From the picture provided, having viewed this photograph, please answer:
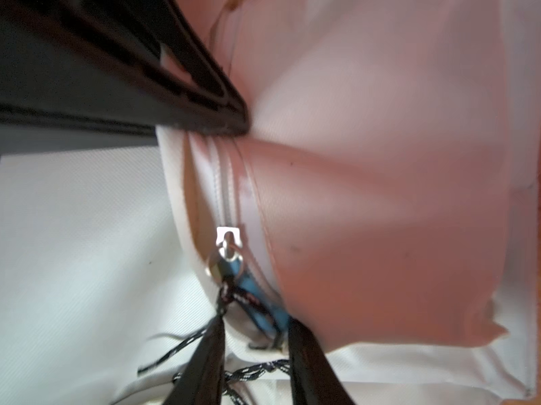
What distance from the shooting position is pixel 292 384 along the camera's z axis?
91 millimetres

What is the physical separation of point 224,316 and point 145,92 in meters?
0.084

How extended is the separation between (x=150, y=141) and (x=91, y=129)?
22 millimetres

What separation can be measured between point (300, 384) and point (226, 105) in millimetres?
99

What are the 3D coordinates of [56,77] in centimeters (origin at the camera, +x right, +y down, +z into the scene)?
(-4.2, -2.3, 4.2)

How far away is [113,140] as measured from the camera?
0.066m

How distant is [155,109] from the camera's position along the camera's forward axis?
2.41 inches

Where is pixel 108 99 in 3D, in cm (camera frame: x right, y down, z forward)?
(-3.8, -2.3, 5.0)

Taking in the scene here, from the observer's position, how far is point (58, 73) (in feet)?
0.135

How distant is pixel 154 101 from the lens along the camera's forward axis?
2.31 inches

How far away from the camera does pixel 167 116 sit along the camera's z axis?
0.217 ft

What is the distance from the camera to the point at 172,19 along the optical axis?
0.259 feet

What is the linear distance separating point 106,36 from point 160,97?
1.6 centimetres

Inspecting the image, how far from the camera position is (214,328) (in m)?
0.083

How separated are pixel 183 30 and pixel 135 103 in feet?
0.145

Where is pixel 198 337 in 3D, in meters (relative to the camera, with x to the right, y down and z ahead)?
(-0.045, 0.078, 0.140)

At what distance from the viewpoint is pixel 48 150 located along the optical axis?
0.193 ft

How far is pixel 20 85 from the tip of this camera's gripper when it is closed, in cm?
9.9

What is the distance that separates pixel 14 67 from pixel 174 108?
0.033m
